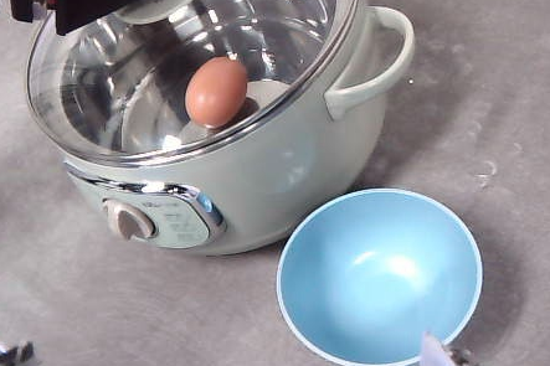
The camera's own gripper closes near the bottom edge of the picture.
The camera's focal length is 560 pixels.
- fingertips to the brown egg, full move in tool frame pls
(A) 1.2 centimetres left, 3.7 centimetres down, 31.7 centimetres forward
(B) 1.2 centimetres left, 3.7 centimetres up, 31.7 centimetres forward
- B
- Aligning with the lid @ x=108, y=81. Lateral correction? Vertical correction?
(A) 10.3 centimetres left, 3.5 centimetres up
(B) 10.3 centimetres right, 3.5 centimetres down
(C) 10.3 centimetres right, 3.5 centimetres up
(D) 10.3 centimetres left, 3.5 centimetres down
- A
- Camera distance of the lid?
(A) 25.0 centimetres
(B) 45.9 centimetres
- B
